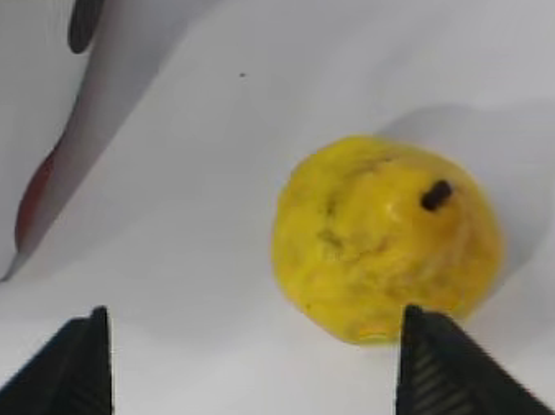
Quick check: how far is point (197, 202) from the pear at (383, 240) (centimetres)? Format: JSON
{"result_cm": 11.6}
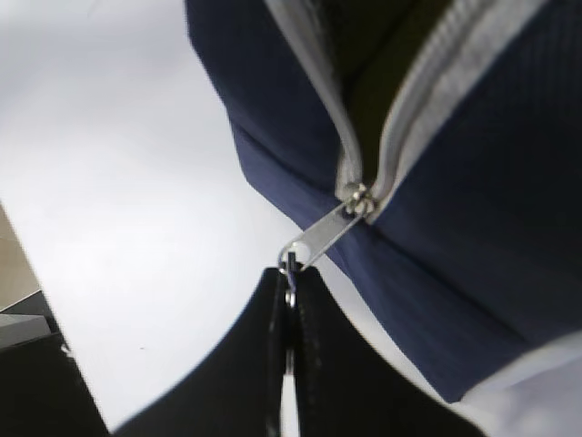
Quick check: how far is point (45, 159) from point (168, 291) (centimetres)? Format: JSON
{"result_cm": 10.2}
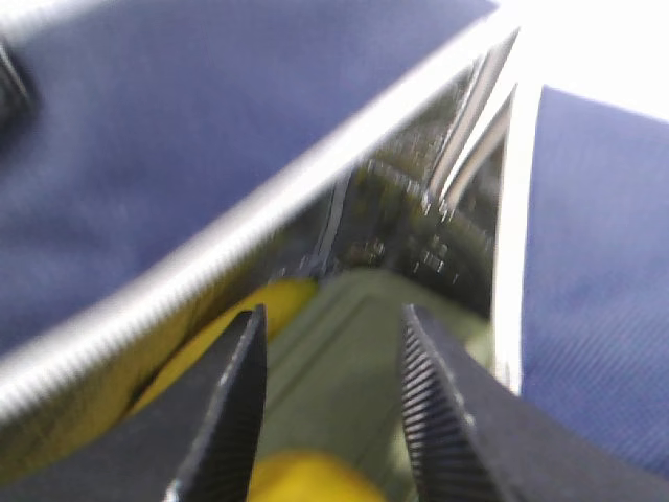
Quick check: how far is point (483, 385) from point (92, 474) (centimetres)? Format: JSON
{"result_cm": 5.7}
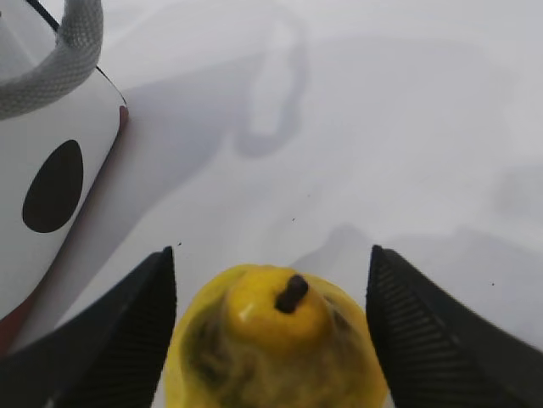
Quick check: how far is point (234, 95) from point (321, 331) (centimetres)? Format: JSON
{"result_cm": 24.2}
